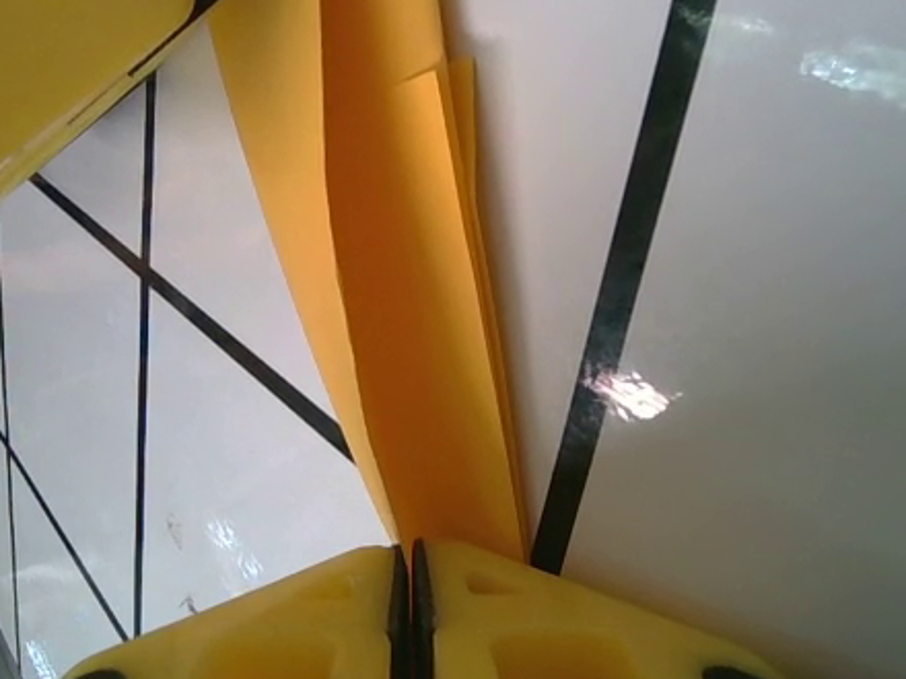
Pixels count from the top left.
The approach depth from the fingertips to the paper at (373, 194) is about 19 millimetres.
The lateral move that lines the hand up with the paper at (373, 194) is 4 millimetres to the left.
